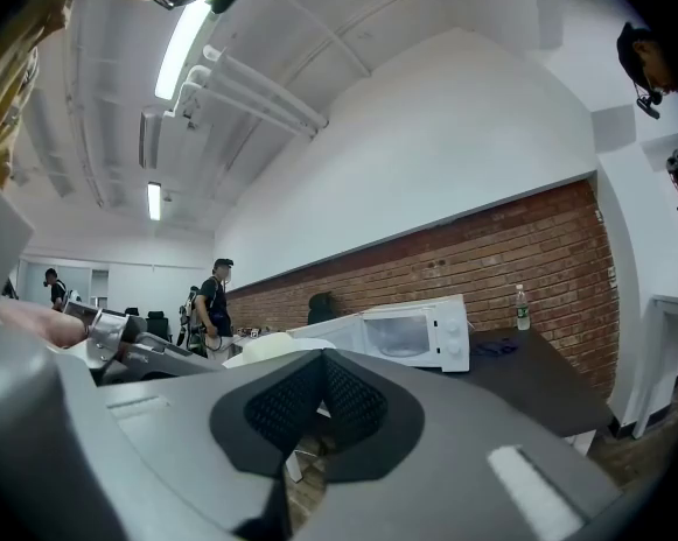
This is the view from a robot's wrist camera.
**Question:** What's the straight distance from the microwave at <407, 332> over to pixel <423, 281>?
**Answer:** About 42.0 cm

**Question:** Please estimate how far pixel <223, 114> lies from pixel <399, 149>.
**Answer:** About 211.7 cm

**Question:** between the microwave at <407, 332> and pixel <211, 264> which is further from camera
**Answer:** Pixel <211, 264>

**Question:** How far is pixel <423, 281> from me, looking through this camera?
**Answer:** About 110.0 cm

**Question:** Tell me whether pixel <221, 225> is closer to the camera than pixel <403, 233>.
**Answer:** Nope

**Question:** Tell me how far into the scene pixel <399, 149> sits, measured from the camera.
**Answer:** About 105.1 cm

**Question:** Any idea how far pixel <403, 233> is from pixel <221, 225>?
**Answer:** About 437.9 cm

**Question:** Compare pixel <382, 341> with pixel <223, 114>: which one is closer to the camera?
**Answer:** Pixel <382, 341>

